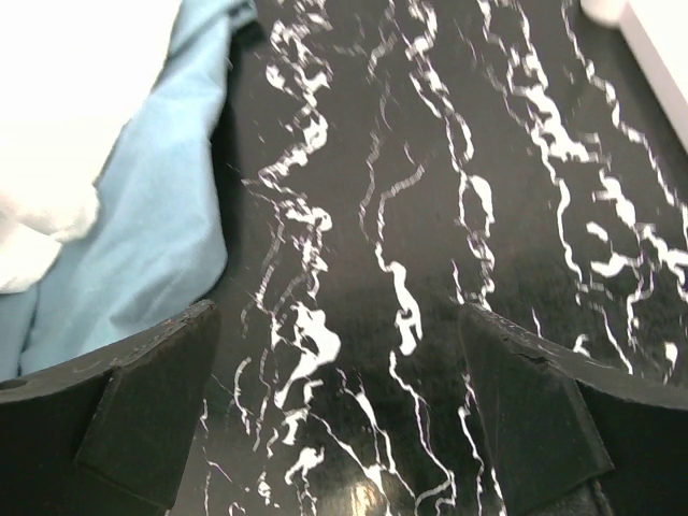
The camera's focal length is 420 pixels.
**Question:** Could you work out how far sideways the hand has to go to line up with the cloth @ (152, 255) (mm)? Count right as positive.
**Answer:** -119

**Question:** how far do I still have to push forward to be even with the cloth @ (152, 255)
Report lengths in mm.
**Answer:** 89

